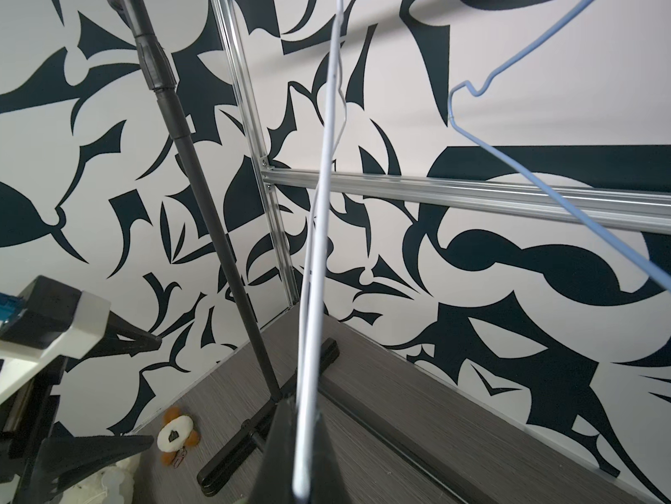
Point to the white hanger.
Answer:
[316, 279]

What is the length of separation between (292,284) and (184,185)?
430 millimetres

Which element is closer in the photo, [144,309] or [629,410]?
[629,410]

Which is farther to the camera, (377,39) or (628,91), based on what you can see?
(377,39)

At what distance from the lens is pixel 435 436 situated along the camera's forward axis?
542 millimetres

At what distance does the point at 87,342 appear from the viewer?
17.0 cm

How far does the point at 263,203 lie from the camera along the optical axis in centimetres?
79.1

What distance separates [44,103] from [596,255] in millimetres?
848

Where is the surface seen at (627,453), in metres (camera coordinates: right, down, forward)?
(0.425, 0.276, 0.456)

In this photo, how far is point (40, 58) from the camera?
41.5 centimetres

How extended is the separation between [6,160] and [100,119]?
0.15m

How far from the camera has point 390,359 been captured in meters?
0.69

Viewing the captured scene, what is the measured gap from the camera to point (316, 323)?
0.08 meters

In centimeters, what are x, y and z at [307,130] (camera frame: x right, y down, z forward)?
(-6.5, -24.2, 60.1)

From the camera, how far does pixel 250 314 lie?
1.591ft

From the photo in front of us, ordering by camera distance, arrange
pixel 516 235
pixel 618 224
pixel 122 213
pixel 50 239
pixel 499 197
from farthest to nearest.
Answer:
pixel 122 213 > pixel 50 239 > pixel 516 235 > pixel 499 197 > pixel 618 224

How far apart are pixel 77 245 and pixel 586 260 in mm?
832

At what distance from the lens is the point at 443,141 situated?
439 mm
